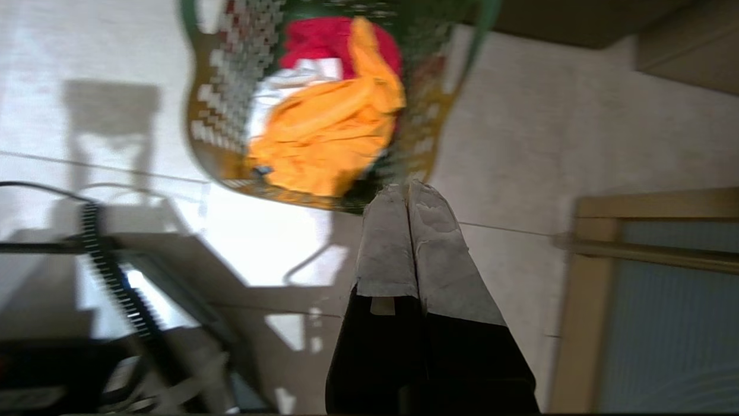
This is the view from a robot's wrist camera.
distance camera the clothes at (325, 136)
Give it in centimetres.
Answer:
54.9 cm
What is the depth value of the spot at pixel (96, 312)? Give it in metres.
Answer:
0.406 m
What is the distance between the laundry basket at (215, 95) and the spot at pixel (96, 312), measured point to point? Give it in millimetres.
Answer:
266 mm
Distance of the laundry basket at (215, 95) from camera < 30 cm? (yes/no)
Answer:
no
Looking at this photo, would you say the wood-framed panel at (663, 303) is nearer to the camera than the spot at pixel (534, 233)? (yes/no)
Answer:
yes
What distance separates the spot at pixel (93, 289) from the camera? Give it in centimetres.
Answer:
40.5 cm
